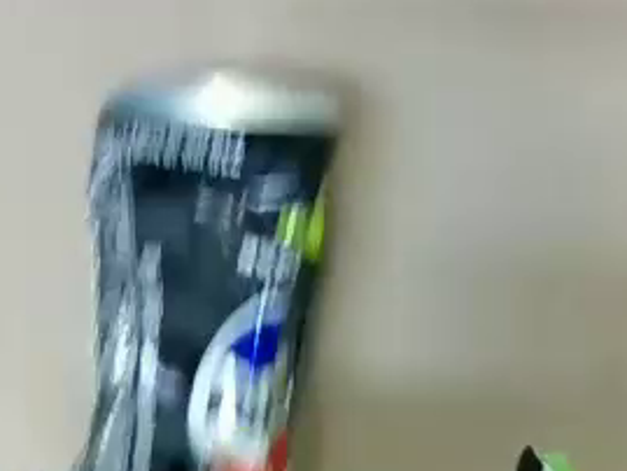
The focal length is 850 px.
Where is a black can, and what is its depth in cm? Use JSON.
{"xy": [215, 155], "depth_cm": 15.6}
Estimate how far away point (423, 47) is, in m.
0.185
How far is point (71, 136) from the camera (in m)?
0.213
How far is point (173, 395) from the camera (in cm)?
16.9
